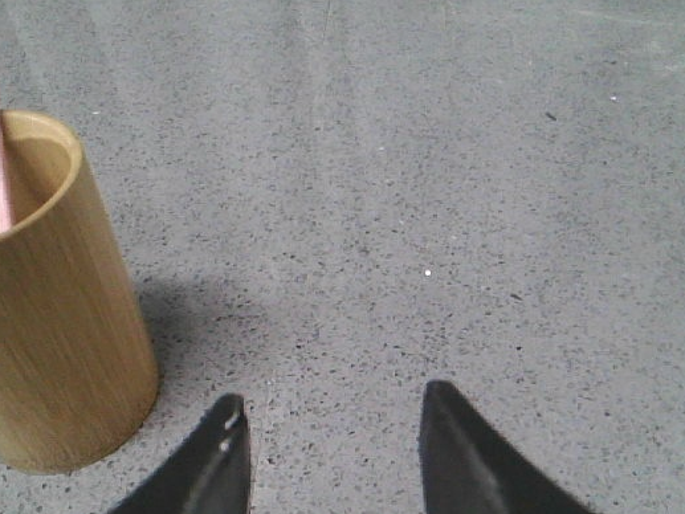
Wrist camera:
How much further away from here is the spot at pixel 220,233 than the spot at pixel 23,460?
=> From the viewpoint, the spot at pixel 220,233 is farther than the spot at pixel 23,460 by approximately 4.5 inches.
What is the depth value of the spot at pixel 520,394?
=> From the viewpoint of this photo, the spot at pixel 520,394 is 11.9 inches away.
Is the camera closer to the spot at pixel 202,274 than to the spot at pixel 231,45?
=> Yes
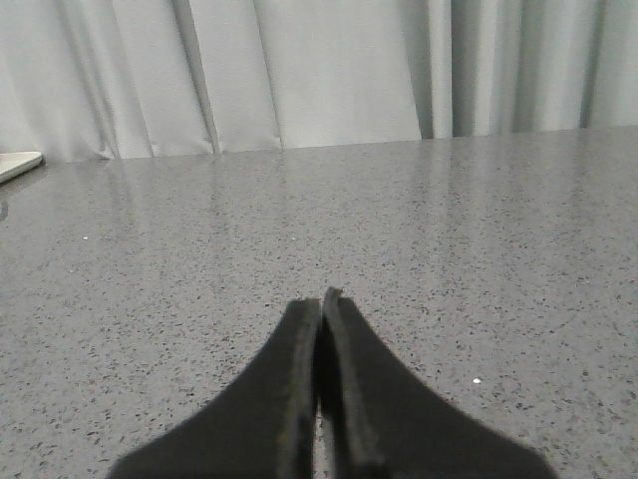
What is the depth value of the spot at pixel 563,110?
=> From the viewpoint of this photo, the spot at pixel 563,110 is 26.2 inches away.
Is the camera closer to the spot at pixel 546,237 than to the spot at pixel 361,413?
=> No
